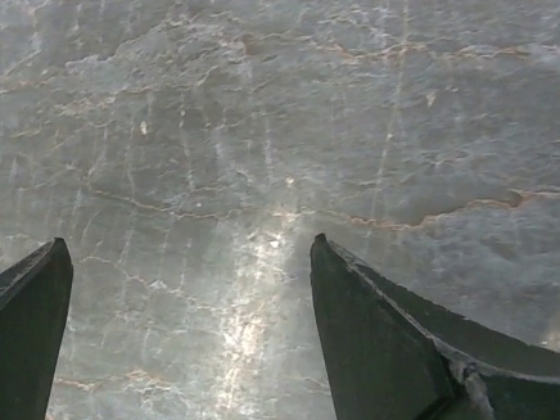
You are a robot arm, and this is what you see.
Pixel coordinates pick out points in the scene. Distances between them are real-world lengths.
The estimated distance from pixel (325, 72) to pixel (8, 364) is 16 cm.
The depth of pixel (114, 210) is 24 cm.
Straight-line distance, pixel (180, 167) to pixel (113, 234): 4 cm.
Measured from the camera, pixel (180, 167) is 23 cm away.
As far as I can tell, pixel (325, 72) is 21 cm from the camera.
Subtracting the depth of pixel (8, 364) from that of pixel (113, 234) gives 15 cm.
The range from the camera to pixel (120, 251) is 24 cm.
